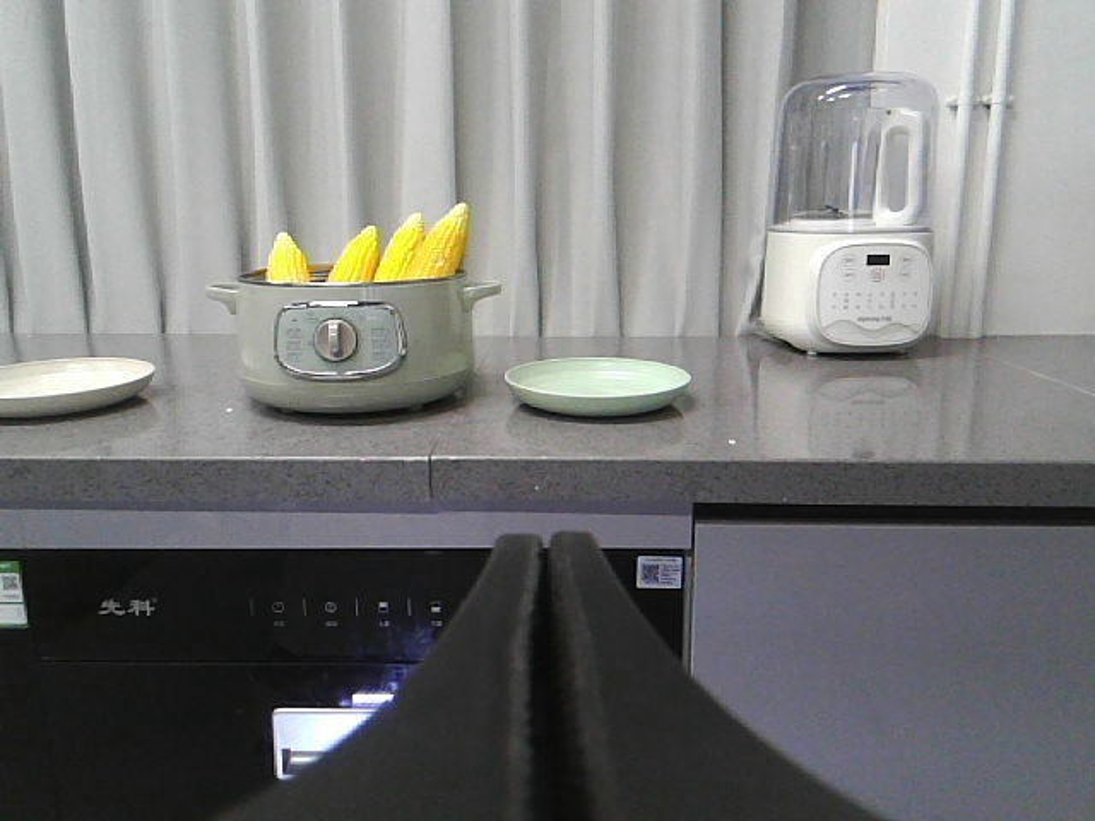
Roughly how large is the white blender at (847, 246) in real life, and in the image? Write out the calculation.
Actual span ≈ 36.5 cm
Endpoints: (845, 350), (851, 75)
Apparent span = √((851 − 845)² + (350 − 75)²) = 275 px
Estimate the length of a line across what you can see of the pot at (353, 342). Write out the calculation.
Actual span ≈ 12.3 cm
Endpoints: (353, 284), (353, 411)
Apparent span = 411 − 284 = 127 px
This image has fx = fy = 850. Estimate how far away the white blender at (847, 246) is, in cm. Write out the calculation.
Distance = focal length × actual span / apparent span = 850 × 36.5 / 275 = 112.8 cm
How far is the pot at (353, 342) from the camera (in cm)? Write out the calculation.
Distance = focal length × actual span / apparent span = 850 × 12.3 / 127 = 82.3 cm
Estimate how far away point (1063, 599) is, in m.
0.75
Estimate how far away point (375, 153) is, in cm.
130.8
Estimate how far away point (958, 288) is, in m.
1.32
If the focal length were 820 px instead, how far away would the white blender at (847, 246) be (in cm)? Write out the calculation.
Distance = focal length × actual span / apparent span = 820 × 36.5 / 275 = 108.8 cm
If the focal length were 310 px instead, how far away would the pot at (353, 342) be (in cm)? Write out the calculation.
Distance = focal length × actual span / apparent span = 310 × 12.3 / 127 = 30.0 cm
